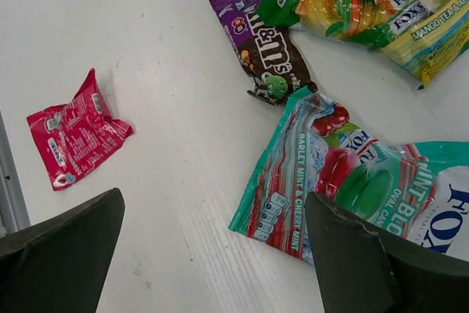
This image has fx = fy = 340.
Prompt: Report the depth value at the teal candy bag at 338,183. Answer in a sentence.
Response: Its depth is about 24.4 centimetres.

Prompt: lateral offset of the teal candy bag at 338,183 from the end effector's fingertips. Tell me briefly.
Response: Estimate: 8.7 centimetres right.

